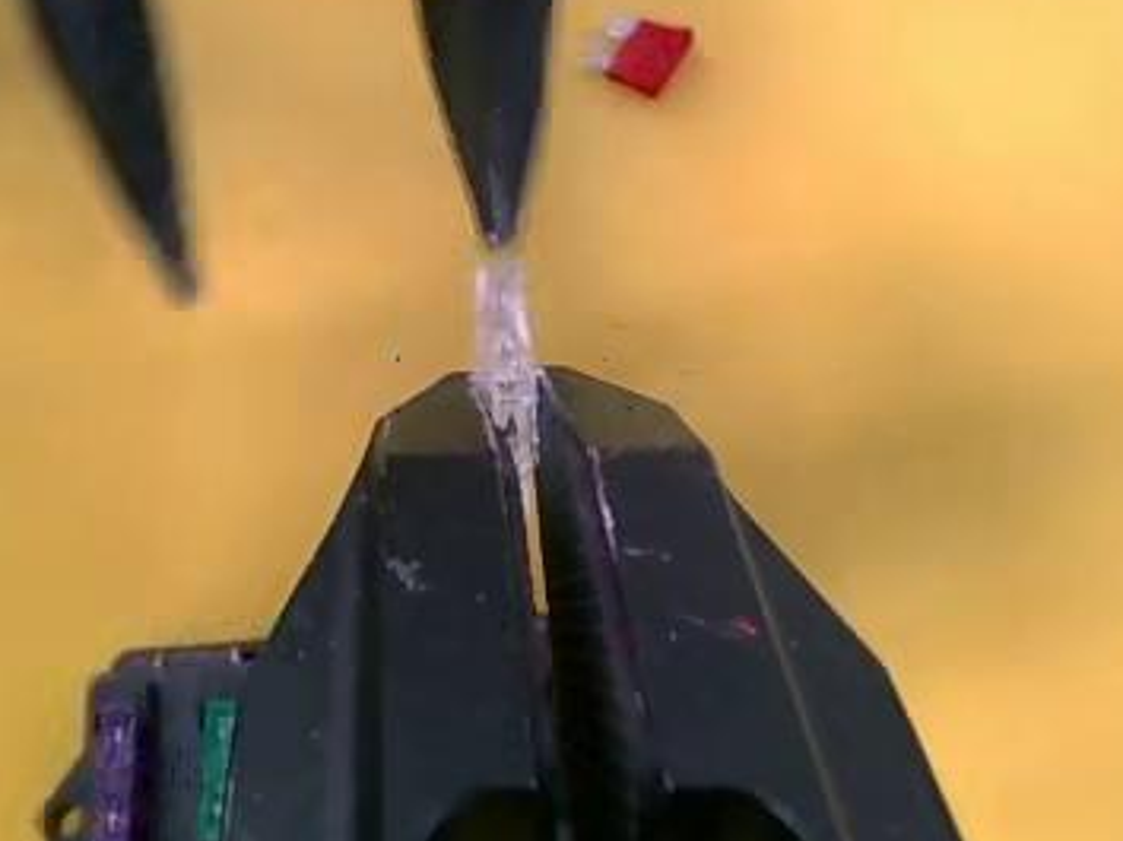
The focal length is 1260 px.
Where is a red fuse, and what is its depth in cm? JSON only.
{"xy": [645, 55], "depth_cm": 25.1}
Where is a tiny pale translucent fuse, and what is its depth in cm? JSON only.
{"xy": [496, 328], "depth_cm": 10.0}
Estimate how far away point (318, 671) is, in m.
0.06
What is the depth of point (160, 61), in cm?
15.1
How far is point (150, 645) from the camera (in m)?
0.20
